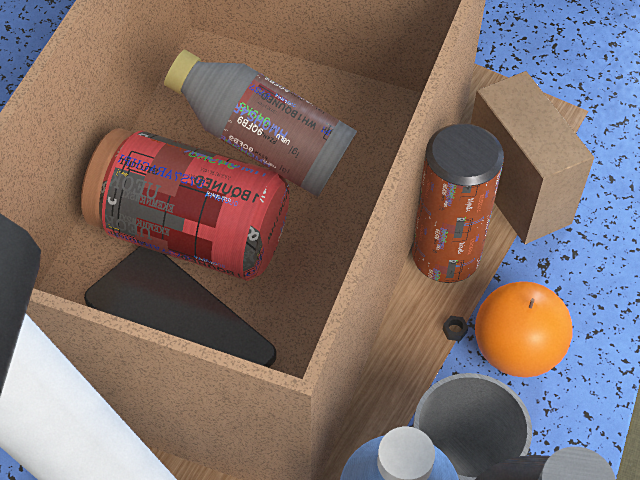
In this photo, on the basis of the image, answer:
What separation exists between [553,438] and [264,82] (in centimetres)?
32.4

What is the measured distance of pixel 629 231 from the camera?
90.7 centimetres

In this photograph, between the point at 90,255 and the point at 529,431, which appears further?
the point at 90,255

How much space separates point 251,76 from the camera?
32.16 inches

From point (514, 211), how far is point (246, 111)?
22.9 centimetres

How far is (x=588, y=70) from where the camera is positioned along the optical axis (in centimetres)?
99.9

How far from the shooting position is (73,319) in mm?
672

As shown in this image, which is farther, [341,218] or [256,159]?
[341,218]

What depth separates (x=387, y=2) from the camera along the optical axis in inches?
35.68

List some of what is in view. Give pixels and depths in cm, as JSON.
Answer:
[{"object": "bottle", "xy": [262, 119], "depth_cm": 80.7}, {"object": "jar", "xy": [185, 202], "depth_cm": 82.0}]

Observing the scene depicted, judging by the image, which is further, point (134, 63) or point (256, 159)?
point (134, 63)

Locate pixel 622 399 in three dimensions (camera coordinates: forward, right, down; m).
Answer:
(0.827, 0.217, 0.115)

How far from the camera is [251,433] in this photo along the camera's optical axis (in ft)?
2.35

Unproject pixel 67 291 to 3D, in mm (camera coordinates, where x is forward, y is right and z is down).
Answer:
(869, -190, 39)

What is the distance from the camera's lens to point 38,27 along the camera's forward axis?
1022 millimetres

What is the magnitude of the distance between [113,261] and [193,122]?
147 millimetres

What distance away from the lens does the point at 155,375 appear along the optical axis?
27.39 inches

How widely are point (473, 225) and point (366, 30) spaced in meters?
0.22
